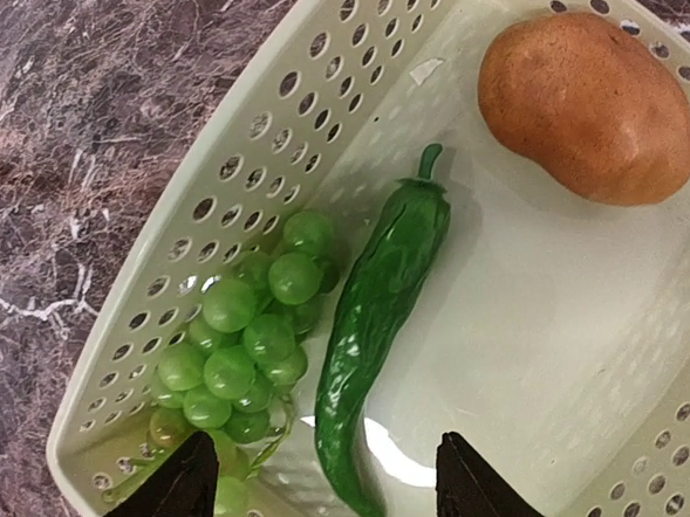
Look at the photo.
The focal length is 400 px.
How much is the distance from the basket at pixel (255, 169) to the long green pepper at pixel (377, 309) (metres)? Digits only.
0.063

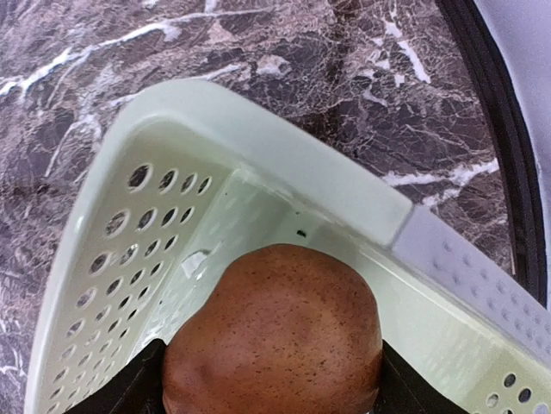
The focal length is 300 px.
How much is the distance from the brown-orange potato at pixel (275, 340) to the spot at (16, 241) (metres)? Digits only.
0.215

